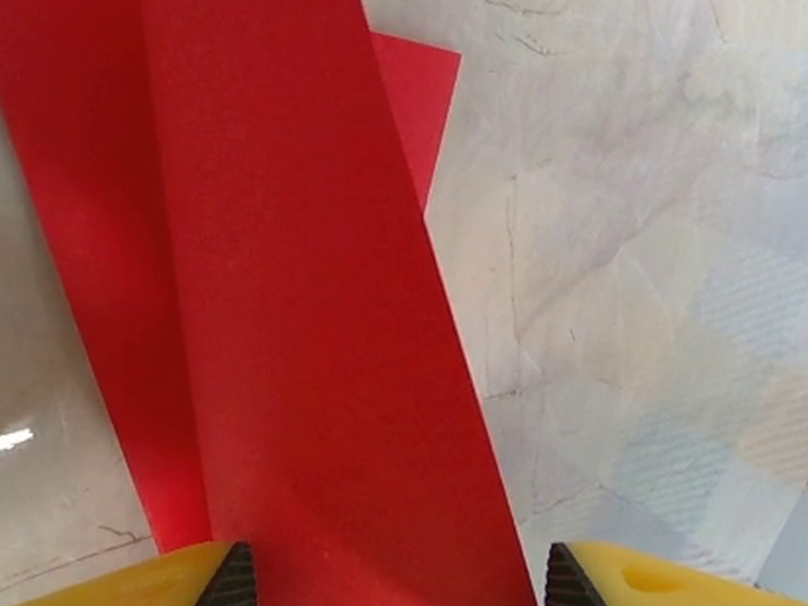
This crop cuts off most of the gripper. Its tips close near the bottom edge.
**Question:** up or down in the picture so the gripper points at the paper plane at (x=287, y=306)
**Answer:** up

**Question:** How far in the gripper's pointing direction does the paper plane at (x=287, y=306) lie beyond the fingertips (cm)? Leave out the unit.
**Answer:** 0.6

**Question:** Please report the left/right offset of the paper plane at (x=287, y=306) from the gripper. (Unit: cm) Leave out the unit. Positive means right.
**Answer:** -1.2

